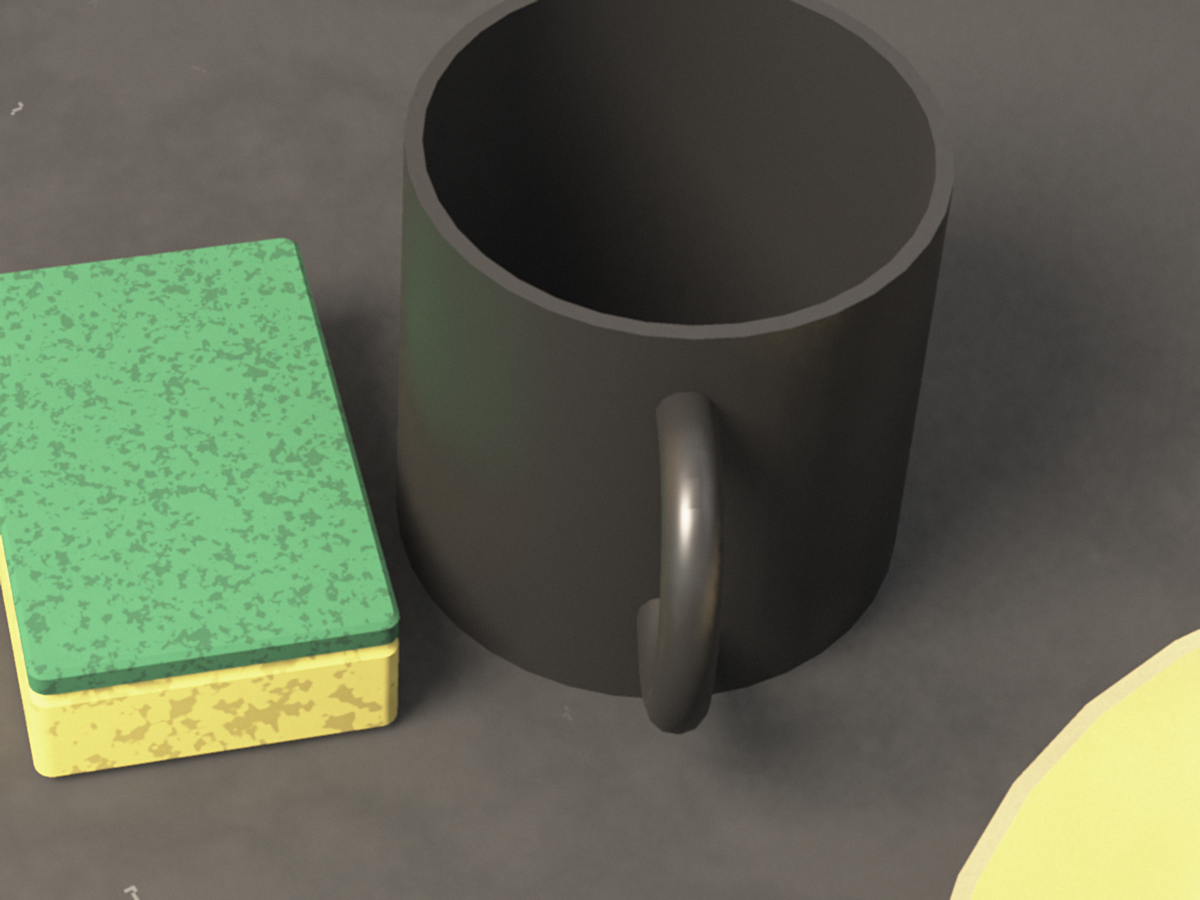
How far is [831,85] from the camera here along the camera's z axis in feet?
2.196

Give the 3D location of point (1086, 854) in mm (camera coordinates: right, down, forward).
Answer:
(77, 64, 613)

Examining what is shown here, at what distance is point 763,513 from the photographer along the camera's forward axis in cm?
63.9

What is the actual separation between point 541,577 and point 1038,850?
0.333 feet

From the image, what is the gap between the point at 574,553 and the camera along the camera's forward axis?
646 millimetres

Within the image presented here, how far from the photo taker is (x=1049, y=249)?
0.753 m

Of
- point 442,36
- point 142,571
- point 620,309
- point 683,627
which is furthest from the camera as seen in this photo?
point 442,36

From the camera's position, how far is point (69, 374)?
2.219 feet

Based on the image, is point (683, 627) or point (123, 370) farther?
point (123, 370)

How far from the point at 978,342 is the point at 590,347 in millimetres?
144

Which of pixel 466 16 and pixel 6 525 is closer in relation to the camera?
pixel 6 525

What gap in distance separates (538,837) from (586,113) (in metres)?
0.130

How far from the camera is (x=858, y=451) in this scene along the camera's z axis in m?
0.643

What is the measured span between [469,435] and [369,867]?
0.242ft

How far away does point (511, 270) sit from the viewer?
704 mm

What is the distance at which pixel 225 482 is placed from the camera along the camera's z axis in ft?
2.168

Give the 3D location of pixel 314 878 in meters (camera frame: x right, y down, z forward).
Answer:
(-0.047, 0.071, 0.639)
